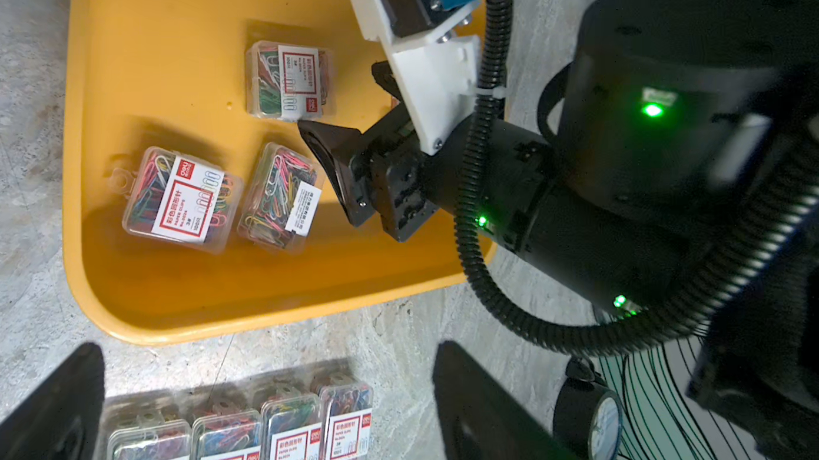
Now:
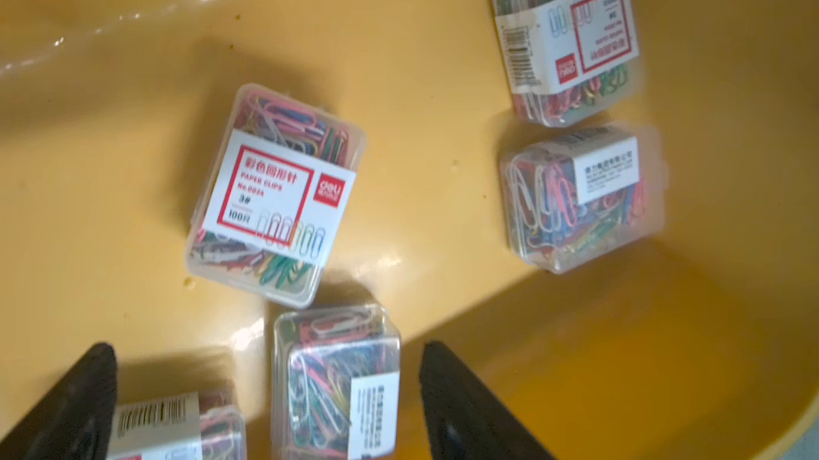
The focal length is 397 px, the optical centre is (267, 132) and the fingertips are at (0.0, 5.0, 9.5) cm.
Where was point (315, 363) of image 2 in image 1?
[285, 166]
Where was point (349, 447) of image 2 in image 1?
[287, 222]
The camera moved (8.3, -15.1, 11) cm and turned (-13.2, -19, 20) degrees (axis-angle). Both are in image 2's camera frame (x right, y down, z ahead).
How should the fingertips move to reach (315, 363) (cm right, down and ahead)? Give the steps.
Match in image 1: (285, 166)
Lens distortion: small
With the camera's turn undone = (285, 166) rotated by (13.2, 19, -20) degrees = (418, 41)
Parallax in y = 41 − 363 = -322 px
Pixels from centre = 41 − 132 = -91 px
Depth = (focal length × move down − pixels from centre × move ahead) ÷ parallax = (397 × (-15.1) − (-91) × 11) ÷ (-322) = (-5994.7 − (-1001)) ÷ (-322) = -4993.7 ÷ (-322) = 15.5 cm
Right of the camera ≈ 1.9 cm
Down from the camera ≈ 8.4 cm
From the fingertips = (right, down, depth) − fingertips = (1.9, 8.4, 15.5) − (0.0, 5.0, 9.5) = (1.9, 3.4, 6.0) cm
If I closed now, would that point be between the fingertips? no
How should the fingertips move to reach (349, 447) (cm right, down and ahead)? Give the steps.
Match in image 1: (287, 222)
Lens distortion: small
With the camera's turn undone = (287, 222) rotated by (13.2, 19, -20) degrees = (438, 97)
Parallax in y = 97 − 447 = -350 px
Pixels from centre = 97 − 132 = -35 px
Depth = (focal length × move down − pixels from centre × move ahead) ÷ parallax = (397 × (-15.1) − (-35) × 11) ÷ (-350) = (-5994.7 − (-385)) ÷ (-350) = -5609.7 ÷ (-350) = 16.0 cm
Right of the camera ≈ 3.3 cm
Down from the camera ≈ 11.9 cm
From the fingertips = (right, down, depth) − fingertips = (3.3, 11.9, 16.0) − (0.0, 5.0, 9.5) = (3.3, 6.9, 6.5) cm
If I closed now, would that point be between the fingertips? no
